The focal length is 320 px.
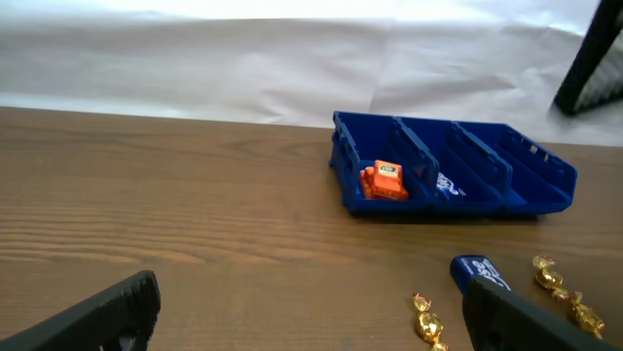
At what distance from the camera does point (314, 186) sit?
451 mm

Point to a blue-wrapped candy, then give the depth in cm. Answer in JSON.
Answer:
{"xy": [450, 183], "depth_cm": 46.9}

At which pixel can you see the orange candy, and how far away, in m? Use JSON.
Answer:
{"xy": [384, 180], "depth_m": 0.395}

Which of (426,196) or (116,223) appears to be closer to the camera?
(116,223)

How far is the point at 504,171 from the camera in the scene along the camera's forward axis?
389mm

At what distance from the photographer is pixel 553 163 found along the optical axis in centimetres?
42.7

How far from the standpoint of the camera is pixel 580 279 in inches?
13.80

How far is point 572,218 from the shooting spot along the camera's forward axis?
1.483ft

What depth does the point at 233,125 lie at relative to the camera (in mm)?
594

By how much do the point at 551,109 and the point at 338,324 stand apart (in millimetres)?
668

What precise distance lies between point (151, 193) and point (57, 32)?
336mm

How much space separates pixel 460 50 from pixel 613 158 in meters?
0.428

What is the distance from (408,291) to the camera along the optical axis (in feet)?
1.020

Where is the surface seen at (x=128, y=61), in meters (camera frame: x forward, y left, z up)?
(0.529, 0.297, 0.193)

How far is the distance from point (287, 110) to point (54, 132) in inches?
15.08

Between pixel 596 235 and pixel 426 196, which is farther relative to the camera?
pixel 596 235

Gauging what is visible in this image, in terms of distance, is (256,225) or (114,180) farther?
(114,180)

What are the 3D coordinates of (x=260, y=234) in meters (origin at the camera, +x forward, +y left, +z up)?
(0.356, 0.050, -0.065)

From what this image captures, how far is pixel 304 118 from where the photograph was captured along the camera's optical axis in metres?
0.609
